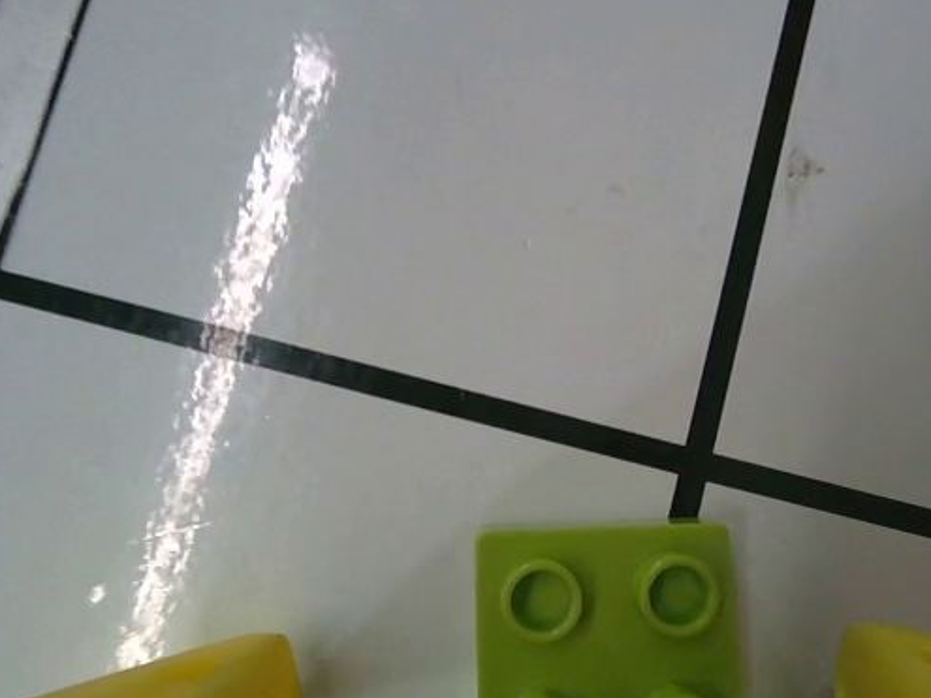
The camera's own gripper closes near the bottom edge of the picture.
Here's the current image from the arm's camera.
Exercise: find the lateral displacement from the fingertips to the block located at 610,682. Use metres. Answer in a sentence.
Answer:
The side offset from the fingertips to the block located at 610,682 works out to 0.006 metres to the right.
